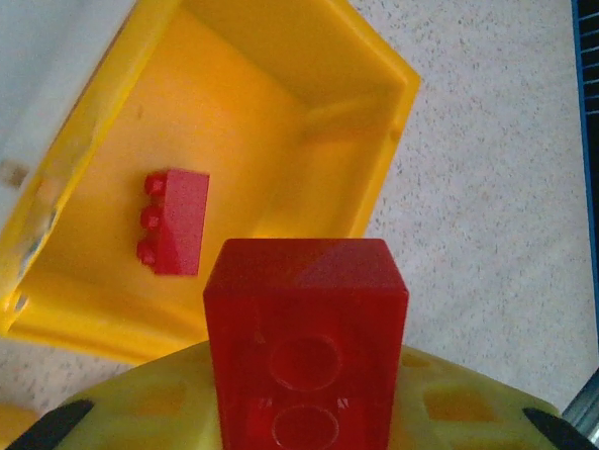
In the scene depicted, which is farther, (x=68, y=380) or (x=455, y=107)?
(x=455, y=107)

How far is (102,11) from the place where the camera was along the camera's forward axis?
11.5 cm

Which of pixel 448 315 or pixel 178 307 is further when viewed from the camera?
pixel 448 315

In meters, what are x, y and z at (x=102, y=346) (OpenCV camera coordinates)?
(-0.081, 0.050, 0.161)

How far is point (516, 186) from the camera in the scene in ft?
1.282

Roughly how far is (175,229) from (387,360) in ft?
0.439

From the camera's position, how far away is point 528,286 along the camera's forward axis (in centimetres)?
41.6

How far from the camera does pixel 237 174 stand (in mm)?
223

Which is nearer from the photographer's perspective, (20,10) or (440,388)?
(440,388)

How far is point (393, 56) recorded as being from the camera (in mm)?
180

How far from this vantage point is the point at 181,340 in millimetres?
171

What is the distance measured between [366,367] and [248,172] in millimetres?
176

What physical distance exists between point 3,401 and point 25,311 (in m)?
0.067

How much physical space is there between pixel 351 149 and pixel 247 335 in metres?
0.153

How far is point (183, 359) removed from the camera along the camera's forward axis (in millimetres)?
78

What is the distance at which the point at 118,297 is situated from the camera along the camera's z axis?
182 millimetres

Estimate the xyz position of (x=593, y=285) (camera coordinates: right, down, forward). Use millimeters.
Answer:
(384, 79, 509)

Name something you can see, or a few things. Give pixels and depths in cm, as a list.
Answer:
- red brick (305,321): 6.1 cm
- yellow-orange bin (381,97): 19.6 cm
- white bin (37,58): 16.7 cm
